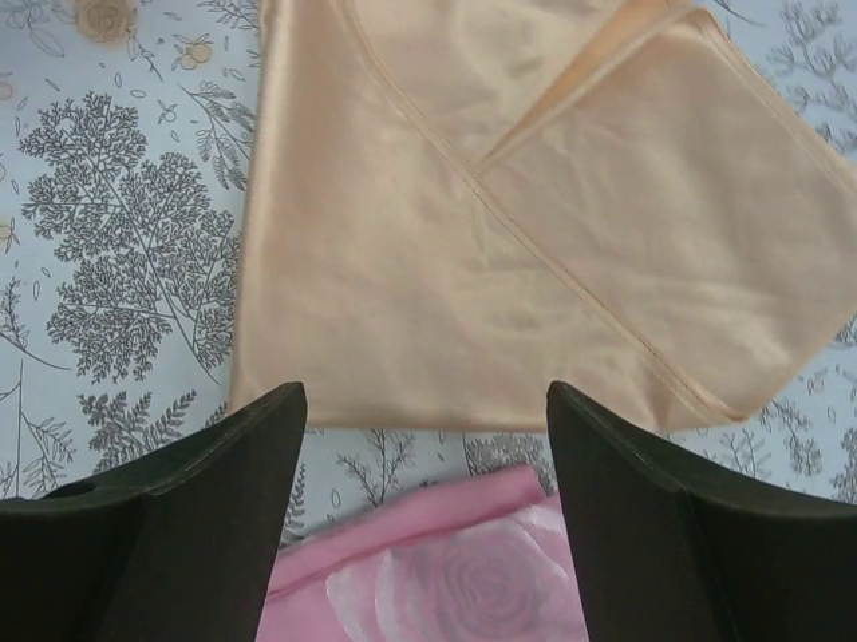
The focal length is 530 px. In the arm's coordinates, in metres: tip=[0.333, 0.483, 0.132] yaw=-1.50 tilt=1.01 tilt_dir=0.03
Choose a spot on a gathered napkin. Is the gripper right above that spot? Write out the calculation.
Gathered napkin: pixel (465, 561)
Spot straight below the gripper: (416, 397)
Gap right in the picture ≈ 0.021 m
Gap up in the picture ≈ -0.071 m
Picture right, in the arm's axes = (cos(yaw), sin(yaw)) = (cos(-1.50), sin(-1.50)) = (0.071, -0.997)
Picture up, in the arm's axes = (-sin(yaw), cos(yaw)) = (0.997, 0.071)
Move = gap right * picture right + gap up * picture up = 0.021 * (0.071, -0.997) + (-0.071) * (0.997, 0.071) = (-0.069, -0.026) m
Goal = tip + move = (0.333, 0.483) + (-0.069, -0.026) = (0.264, 0.457) m
Distance to move = sqrt((-0.069)^2 + (-0.026)^2) = 0.074 m
Lined up (within 0.02 m)? 0.074 >= 0.02, so no
